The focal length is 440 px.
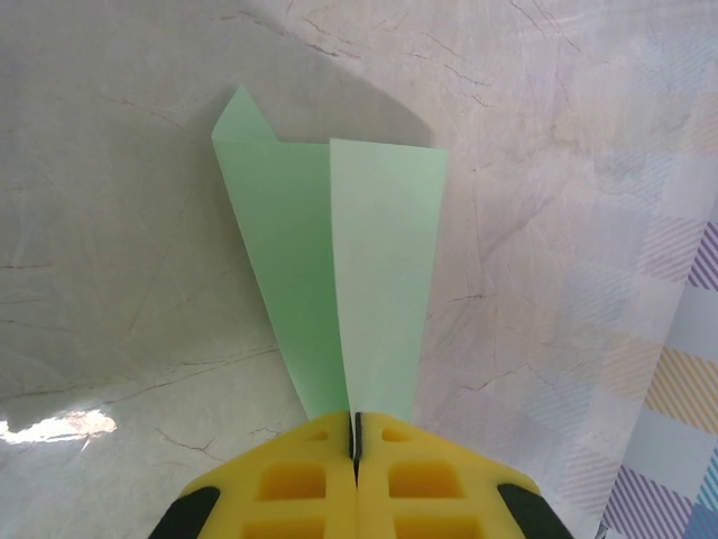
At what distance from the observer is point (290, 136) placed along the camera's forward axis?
11.0 cm

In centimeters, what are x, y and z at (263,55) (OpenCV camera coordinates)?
(-2.0, -4.9, 10.0)

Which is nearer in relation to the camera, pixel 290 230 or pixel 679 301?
pixel 290 230

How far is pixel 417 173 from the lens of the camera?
0.464ft

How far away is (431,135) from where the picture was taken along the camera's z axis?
0.478 feet

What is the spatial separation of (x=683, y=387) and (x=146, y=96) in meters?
0.699

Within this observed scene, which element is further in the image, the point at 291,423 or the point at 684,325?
the point at 684,325

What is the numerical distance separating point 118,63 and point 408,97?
0.269 ft

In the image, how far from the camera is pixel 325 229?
118mm

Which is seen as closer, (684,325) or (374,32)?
(374,32)

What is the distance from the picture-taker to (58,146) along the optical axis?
7.9 cm

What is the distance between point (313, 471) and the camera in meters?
0.070

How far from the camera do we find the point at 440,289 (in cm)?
17.3

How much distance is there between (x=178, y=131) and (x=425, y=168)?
0.080 m

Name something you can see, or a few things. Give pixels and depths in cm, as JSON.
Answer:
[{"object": "pale green paper plane", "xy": [337, 259], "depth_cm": 12.5}]

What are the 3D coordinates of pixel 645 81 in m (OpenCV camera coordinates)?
(0.179, -0.116, 0.267)

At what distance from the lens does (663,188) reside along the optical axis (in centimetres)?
35.7

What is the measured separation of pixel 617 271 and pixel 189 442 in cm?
32.6
